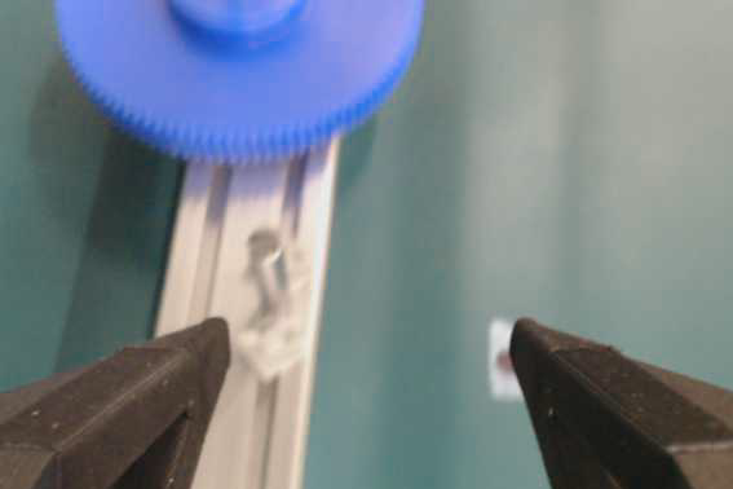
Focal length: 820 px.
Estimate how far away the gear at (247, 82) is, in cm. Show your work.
Actual size: about 13.2 cm
Opposite edges: (80, 82), (398, 82)
Apparent size = 398 - 80 = 318 px
Distance from the camera = focal length * actual size / apparent size = 820 * 13.2 / 318 = 34.0 cm
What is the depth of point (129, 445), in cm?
11.8
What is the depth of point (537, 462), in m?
0.344
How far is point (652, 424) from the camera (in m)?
0.102
